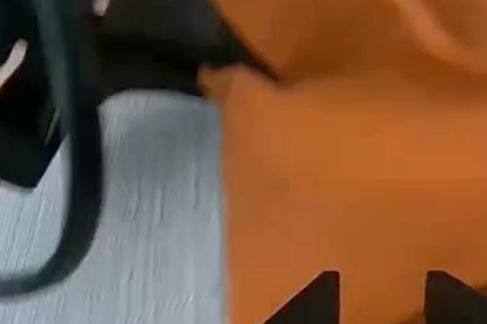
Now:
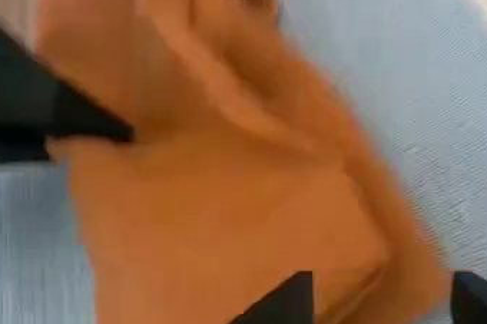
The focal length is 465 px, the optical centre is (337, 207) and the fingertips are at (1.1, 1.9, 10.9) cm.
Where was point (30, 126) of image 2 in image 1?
[192, 51]
